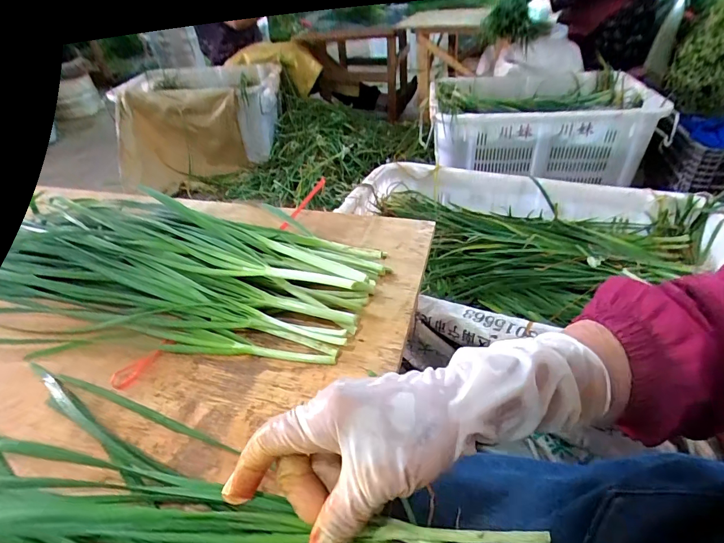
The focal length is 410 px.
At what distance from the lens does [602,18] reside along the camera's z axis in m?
1.236

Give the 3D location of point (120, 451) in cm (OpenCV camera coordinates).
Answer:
(-15.1, 11.3, 25.6)

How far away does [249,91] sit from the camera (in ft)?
4.811

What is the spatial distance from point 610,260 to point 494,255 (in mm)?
191

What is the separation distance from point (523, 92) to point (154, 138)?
1.335 metres

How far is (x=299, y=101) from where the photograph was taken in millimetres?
1635

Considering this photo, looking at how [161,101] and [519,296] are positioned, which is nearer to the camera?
[519,296]

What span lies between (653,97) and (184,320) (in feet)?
4.053

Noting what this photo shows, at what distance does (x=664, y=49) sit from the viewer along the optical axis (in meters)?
1.298

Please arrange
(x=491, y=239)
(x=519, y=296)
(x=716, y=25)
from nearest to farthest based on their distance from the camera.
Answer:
(x=519, y=296), (x=491, y=239), (x=716, y=25)

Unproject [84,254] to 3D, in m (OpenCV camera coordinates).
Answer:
(-0.264, -0.016, 0.388)

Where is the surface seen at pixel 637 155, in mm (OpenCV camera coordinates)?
(774, -326, 1147)

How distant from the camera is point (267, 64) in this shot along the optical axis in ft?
5.397

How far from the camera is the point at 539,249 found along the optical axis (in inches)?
29.31

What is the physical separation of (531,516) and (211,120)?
5.179 ft

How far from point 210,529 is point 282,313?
0.164 metres

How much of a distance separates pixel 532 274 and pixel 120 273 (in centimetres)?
62.9

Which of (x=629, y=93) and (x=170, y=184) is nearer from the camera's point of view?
(x=629, y=93)

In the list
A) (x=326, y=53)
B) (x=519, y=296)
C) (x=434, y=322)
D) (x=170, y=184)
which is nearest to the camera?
(x=434, y=322)

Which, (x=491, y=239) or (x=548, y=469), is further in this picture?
(x=491, y=239)

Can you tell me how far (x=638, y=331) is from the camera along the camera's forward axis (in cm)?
23.9

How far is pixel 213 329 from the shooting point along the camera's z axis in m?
0.339

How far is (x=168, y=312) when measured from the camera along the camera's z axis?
34.6 cm
